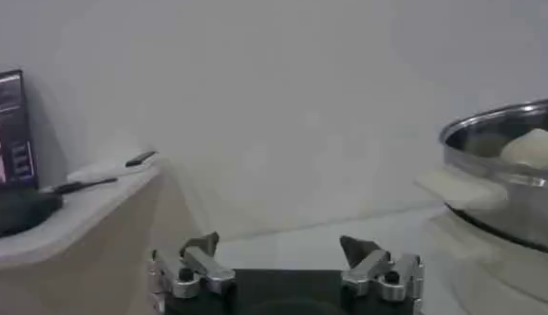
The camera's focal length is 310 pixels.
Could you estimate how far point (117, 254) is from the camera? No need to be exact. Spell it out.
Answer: Seven hundred fifty-five millimetres
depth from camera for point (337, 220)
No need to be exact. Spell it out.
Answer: Six hundred eighty-five millimetres
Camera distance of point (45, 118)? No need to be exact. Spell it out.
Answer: Six hundred seventy-two millimetres
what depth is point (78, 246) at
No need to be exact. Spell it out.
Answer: Seven hundred fifty-two millimetres
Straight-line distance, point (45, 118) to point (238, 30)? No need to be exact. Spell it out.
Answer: Four hundred sixty-nine millimetres
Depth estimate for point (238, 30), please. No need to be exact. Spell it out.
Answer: Six hundred three millimetres
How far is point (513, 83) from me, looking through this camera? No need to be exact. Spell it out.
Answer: Five hundred ninety-one millimetres
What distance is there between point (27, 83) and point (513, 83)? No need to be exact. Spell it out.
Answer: Nine hundred seventy-four millimetres
